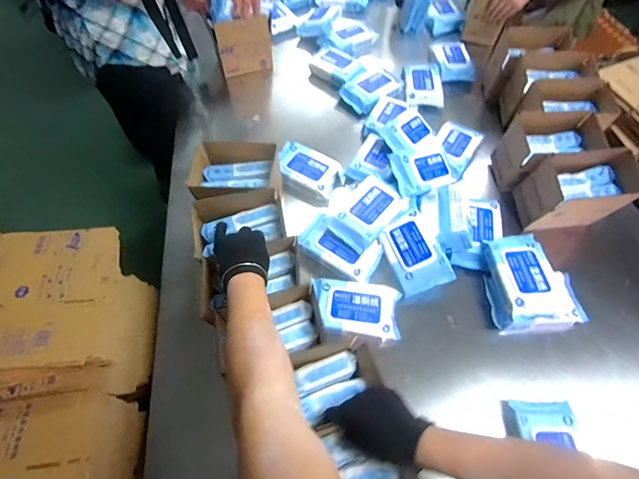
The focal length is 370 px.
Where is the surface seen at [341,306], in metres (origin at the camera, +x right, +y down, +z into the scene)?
(0.042, 0.129, 0.701)

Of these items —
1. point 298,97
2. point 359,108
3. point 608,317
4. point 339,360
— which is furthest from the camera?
point 298,97

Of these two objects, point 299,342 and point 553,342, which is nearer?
point 299,342

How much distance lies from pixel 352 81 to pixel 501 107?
429mm

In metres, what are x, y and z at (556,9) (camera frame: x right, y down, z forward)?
(0.755, -0.733, 1.167)

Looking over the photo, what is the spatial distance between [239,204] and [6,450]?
0.522 meters

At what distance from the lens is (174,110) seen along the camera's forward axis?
1122 mm

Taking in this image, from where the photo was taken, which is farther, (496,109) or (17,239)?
(496,109)

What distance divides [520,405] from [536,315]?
0.166m

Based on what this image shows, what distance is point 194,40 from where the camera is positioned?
115.3cm

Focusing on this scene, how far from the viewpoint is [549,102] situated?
0.899 metres

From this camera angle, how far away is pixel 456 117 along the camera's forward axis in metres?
1.130

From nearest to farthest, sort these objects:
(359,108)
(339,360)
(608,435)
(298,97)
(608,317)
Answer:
1. (339,360)
2. (608,435)
3. (608,317)
4. (359,108)
5. (298,97)

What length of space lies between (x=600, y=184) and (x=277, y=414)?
2.715 ft

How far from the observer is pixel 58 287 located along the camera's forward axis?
633 millimetres

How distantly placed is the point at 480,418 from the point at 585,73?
0.913 metres

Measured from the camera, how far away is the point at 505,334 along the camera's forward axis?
73.4 centimetres

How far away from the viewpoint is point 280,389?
33.3 cm

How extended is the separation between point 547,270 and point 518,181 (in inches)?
9.49

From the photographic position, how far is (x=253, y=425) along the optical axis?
0.964 ft

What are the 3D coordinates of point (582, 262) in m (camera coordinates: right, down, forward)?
(0.586, 0.051, 0.818)

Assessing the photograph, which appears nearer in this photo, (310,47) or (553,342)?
(553,342)

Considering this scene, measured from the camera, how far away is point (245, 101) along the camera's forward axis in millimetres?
1204
